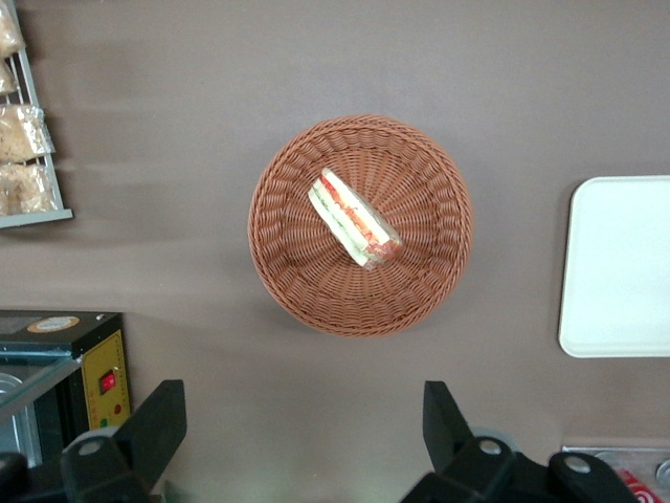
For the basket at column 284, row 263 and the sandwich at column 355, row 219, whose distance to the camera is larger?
The basket

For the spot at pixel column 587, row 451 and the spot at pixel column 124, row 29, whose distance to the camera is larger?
The spot at pixel column 587, row 451

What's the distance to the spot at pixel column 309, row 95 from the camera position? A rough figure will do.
552 millimetres

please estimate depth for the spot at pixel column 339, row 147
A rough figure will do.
543 millimetres

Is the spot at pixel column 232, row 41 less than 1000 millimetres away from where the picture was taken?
Yep

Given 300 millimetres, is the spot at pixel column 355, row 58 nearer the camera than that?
Nope

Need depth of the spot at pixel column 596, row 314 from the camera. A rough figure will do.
599 millimetres

